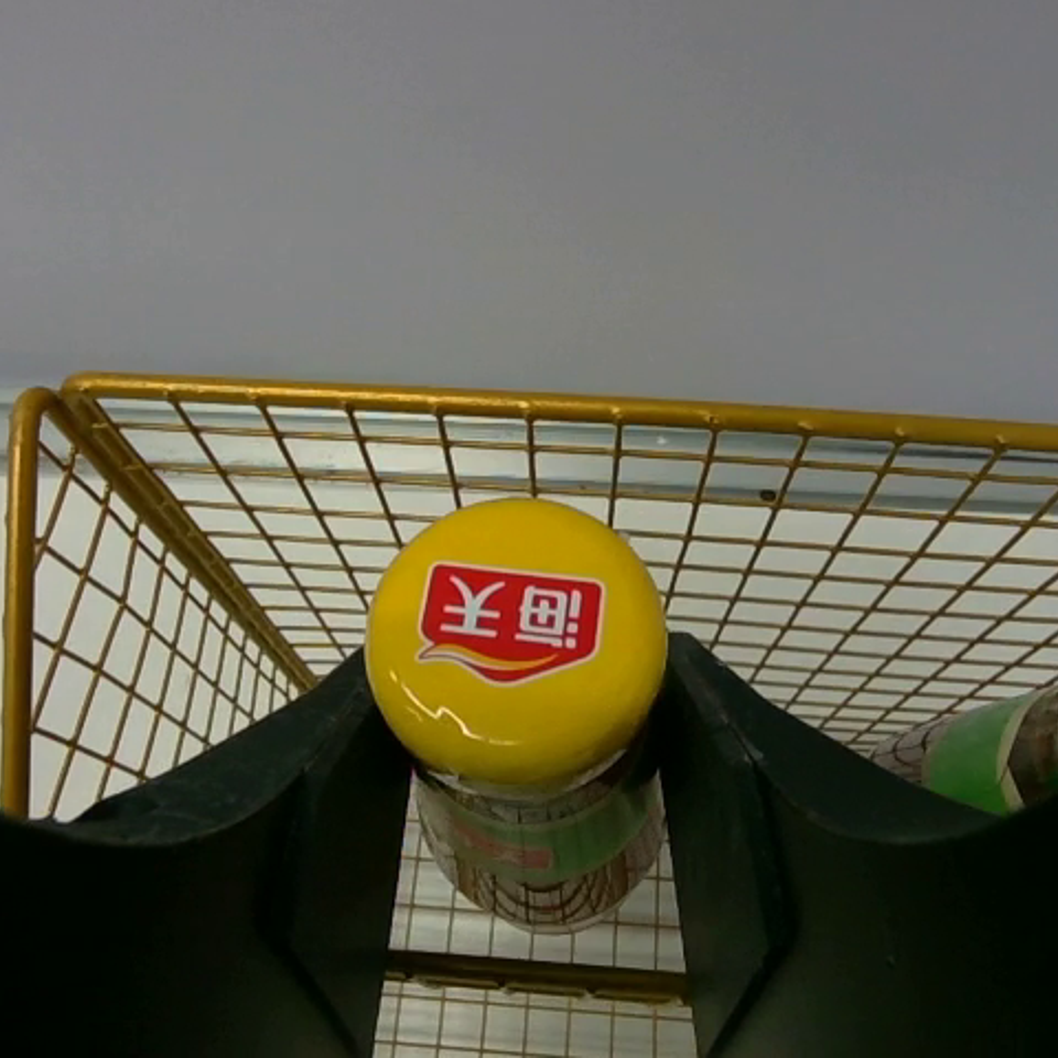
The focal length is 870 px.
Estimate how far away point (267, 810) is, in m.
0.07
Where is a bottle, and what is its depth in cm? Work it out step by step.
Location: (514, 627)
Endpoints: (384, 715), (646, 715)
Span in pixels = 646 - 384 = 262 px
Actual span ~ 3.0 cm
Depth = focal length * actual span / span in pixels = 870 * 3.0 / 262 = 10.0 cm
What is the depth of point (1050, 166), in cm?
26.5
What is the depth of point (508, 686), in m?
0.10
